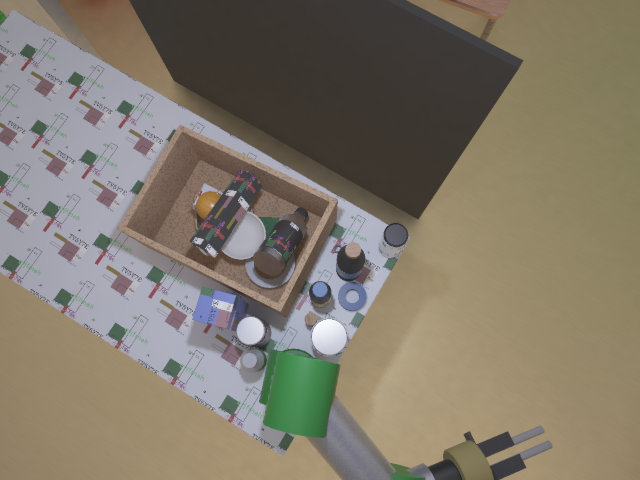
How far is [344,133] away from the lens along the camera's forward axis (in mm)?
1815

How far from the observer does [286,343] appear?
1.219 m

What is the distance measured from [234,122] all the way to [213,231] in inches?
52.29

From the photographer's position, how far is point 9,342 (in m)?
2.112

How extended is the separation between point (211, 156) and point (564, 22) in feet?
6.322

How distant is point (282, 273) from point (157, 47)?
1288 millimetres

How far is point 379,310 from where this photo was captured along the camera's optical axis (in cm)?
212.0

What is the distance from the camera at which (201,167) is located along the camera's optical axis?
1.309m

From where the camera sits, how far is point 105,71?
4.496ft

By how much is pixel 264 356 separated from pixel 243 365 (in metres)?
0.058

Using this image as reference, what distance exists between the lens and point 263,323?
3.687ft

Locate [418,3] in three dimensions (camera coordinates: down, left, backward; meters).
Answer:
(-1.065, -0.444, -2.410)

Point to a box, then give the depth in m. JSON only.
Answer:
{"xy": [226, 213], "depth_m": 1.091}

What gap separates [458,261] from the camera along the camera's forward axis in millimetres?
2158

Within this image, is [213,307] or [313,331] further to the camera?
[313,331]

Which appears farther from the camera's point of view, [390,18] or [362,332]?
[362,332]

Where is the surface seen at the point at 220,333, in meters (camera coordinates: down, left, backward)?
(0.214, 0.228, -1.225)

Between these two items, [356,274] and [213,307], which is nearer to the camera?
[213,307]
